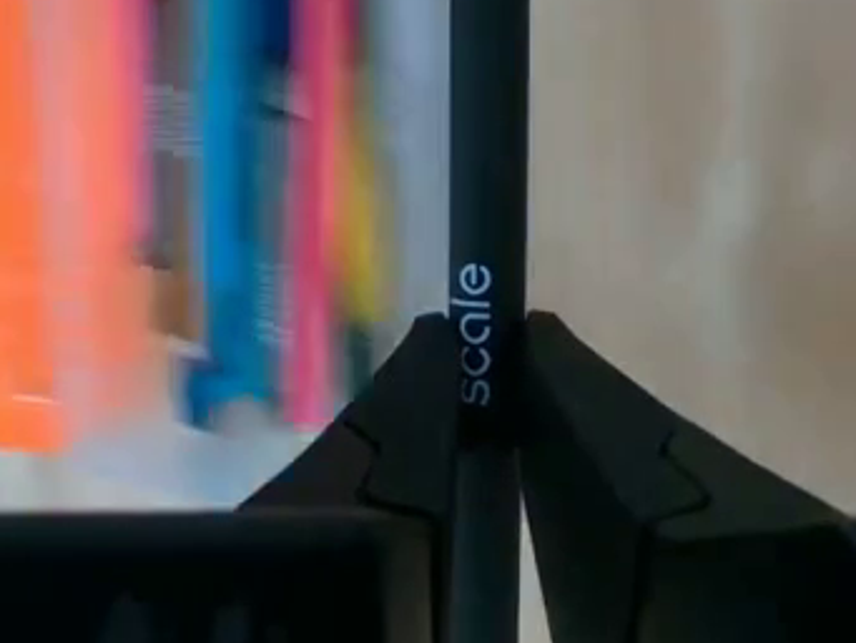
- How far is it, along the gripper's heading, from the fingertips to the black pen at (483, 11)?
- 0.007 metres
- How much lateral travel brings the tool tip in line with the black pen at (483, 11)?
- Left 0.002 metres
- What is the vertical displacement of the black pen at (483, 11) from the gripper axis in the gripper's own frame?
[A] down 0.045 metres [B] up 0.045 metres
- [B]
